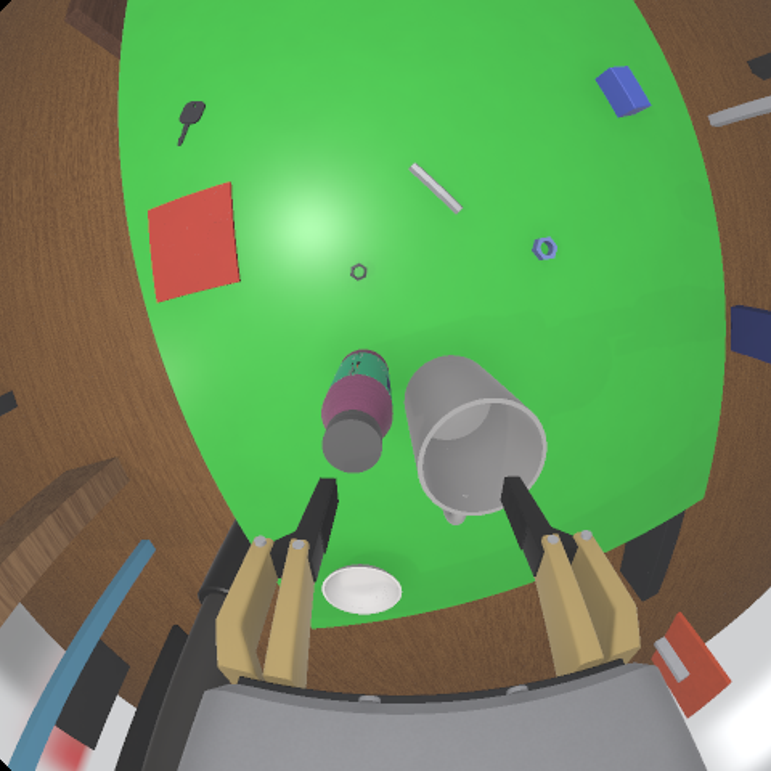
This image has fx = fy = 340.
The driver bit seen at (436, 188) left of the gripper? No.
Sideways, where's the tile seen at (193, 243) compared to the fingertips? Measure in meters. Left: 0.194m.
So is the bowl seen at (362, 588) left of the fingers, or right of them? Left.
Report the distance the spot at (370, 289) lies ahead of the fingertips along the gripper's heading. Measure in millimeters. Roughly 151mm.
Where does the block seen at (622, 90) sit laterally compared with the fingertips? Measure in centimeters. Right: 20.9cm.
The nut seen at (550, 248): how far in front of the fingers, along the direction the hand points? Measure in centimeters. Roughly 15.8cm.
